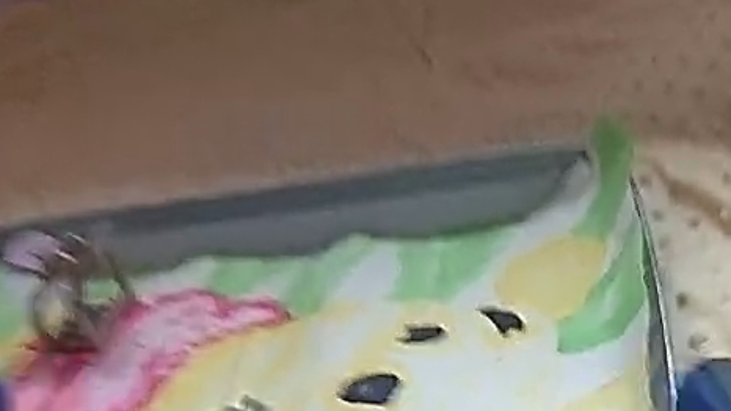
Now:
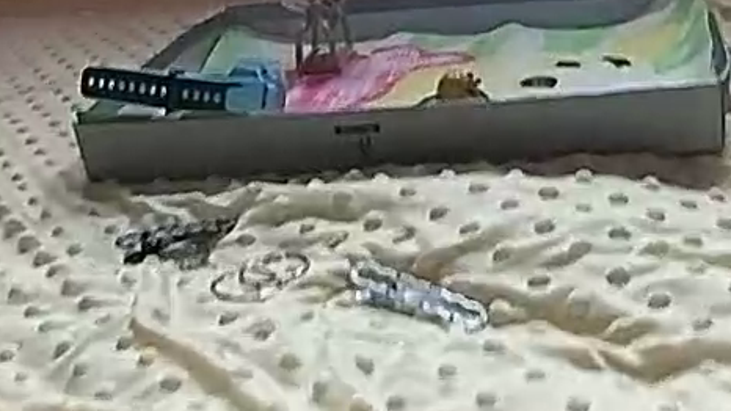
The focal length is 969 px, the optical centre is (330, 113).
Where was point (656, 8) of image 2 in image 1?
[567, 199]
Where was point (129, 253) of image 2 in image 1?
out of view
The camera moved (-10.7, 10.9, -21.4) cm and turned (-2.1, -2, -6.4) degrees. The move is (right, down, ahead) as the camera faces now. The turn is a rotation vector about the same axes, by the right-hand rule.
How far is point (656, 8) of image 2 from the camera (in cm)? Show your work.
Same point in image 1: (567, 199)
Lens distortion: too large to triangulate
Estimated depth ≈ 64.7 cm
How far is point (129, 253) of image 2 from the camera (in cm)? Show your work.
Same point in image 1: out of view, so can't triangulate
Estimated depth ≈ 44.8 cm
